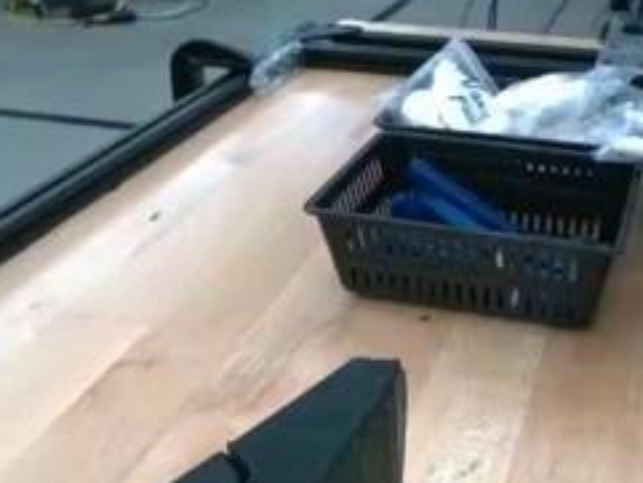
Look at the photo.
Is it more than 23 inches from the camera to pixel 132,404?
no

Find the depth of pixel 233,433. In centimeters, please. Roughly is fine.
37 centimeters

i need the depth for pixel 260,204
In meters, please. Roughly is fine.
0.56 meters

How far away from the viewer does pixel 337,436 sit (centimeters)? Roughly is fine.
8 centimeters

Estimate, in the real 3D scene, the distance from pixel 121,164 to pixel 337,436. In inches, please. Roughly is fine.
22 inches

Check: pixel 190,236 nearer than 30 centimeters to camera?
no

